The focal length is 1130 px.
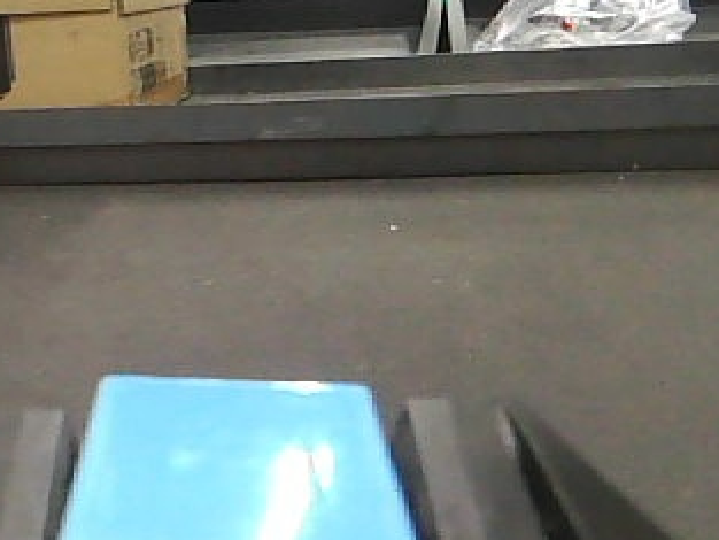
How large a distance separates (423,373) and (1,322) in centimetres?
30.4

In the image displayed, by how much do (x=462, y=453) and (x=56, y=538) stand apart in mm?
36

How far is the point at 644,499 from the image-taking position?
0.583 meters

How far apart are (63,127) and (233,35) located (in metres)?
0.879

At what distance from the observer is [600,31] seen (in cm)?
160.6

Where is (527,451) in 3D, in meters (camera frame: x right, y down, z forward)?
(0.015, 0.016, 0.105)

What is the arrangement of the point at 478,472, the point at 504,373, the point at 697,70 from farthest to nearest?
the point at 697,70, the point at 504,373, the point at 478,472

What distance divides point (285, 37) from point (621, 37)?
52.9 cm

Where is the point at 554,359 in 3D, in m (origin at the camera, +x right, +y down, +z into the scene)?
(0.116, 0.053, 0.712)

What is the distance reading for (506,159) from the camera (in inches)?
38.97

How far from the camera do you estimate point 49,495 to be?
0.307 ft

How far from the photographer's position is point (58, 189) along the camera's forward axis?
1.023m

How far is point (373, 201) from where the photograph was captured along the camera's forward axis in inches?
37.82

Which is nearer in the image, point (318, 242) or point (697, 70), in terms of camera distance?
point (318, 242)

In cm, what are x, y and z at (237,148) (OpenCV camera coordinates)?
(-10.8, -10.8, 100.4)

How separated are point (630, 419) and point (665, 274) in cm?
18.9

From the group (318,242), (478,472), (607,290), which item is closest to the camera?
(478,472)

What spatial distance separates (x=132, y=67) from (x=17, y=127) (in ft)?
0.389

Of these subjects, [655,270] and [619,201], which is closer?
[655,270]

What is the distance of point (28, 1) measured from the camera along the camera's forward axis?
98.1 centimetres

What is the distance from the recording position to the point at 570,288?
0.796m

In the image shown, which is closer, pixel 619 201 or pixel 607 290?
pixel 607 290

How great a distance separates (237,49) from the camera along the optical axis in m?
1.742
